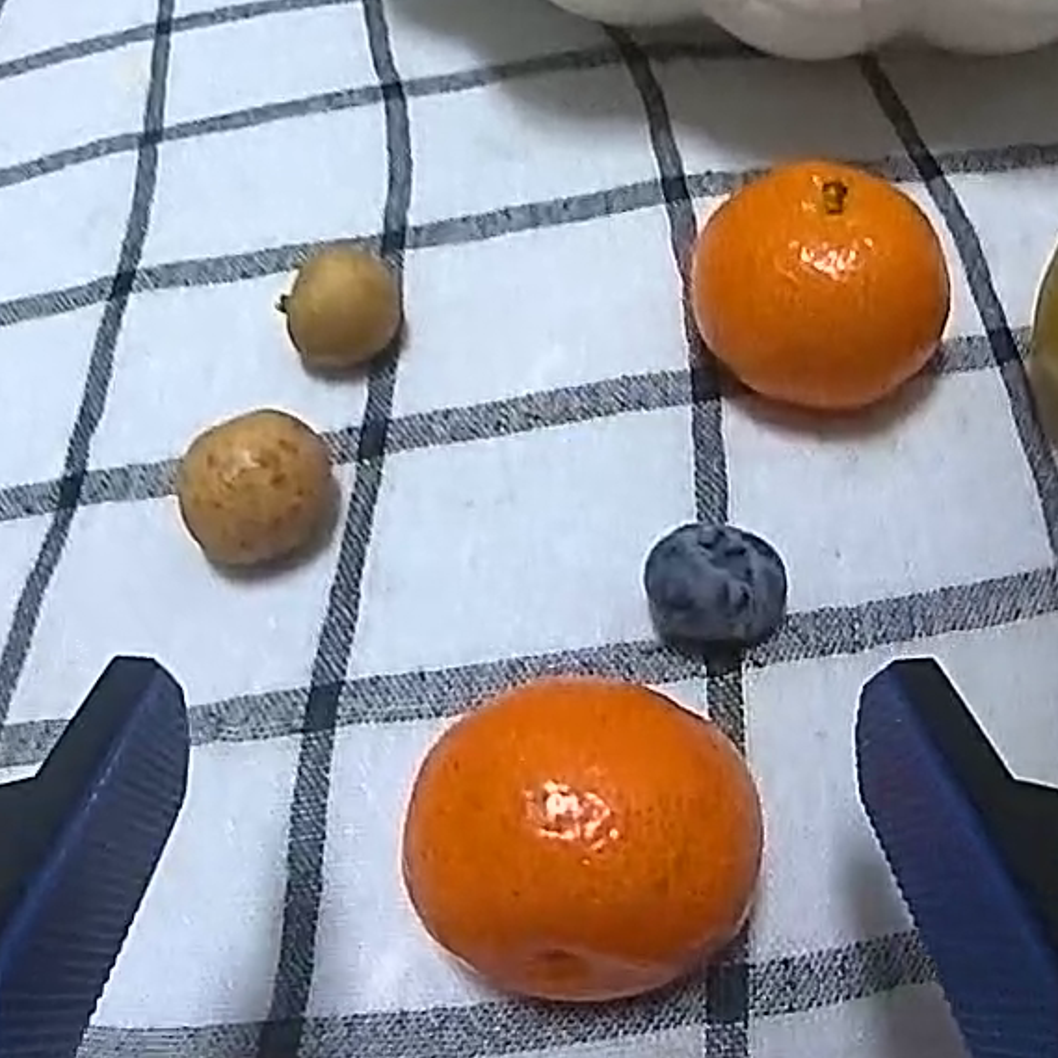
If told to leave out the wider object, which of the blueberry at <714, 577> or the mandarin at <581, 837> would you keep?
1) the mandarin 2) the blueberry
2)

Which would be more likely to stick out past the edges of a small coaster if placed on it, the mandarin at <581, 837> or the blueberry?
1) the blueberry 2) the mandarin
2)

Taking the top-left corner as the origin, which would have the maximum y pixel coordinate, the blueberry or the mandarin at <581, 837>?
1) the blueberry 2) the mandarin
2)

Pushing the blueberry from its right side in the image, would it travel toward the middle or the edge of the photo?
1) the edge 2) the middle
2)

